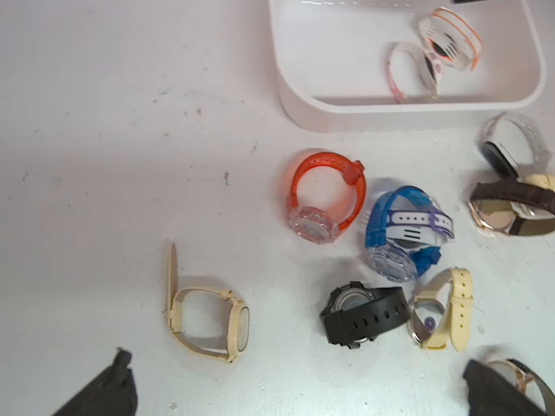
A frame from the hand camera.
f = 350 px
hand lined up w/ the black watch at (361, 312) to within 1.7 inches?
no

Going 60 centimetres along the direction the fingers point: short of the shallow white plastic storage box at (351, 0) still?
no

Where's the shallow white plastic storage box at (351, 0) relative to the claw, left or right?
right

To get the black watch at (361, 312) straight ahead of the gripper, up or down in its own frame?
down

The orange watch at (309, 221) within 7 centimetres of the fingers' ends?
no

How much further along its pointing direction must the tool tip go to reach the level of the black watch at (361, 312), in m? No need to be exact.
0.11 metres

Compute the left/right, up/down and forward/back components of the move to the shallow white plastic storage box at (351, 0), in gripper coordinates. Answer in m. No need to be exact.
right 0.06 metres, up 0.09 metres, forward 0.35 metres

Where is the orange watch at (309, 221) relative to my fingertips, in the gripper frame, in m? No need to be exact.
right 0.01 metres, down 0.06 metres, forward 0.17 metres

